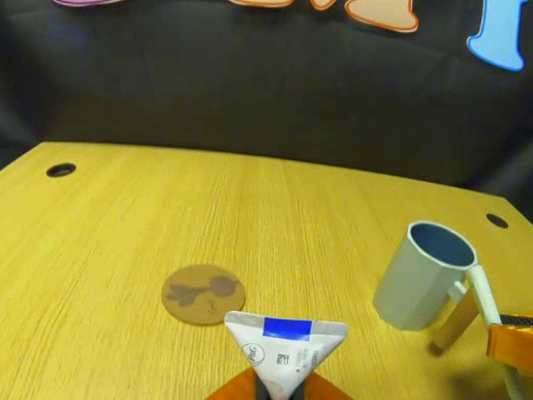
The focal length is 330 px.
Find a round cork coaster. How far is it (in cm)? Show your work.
Position in the image: (200, 289)
Opposite edges: (162, 294), (245, 294)
Span in pixels = 245 - 162 = 83 px
Real span: about 8.5 cm
Distance from the camera = focal length * real span / span in pixels = 330 * 8.5 / 83 = 33.8 cm
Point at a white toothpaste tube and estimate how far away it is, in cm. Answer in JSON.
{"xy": [288, 346], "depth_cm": 13.0}
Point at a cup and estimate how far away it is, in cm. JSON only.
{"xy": [435, 276], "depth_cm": 27.5}
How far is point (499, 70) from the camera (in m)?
0.501
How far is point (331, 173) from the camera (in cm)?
64.2
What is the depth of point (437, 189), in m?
0.675
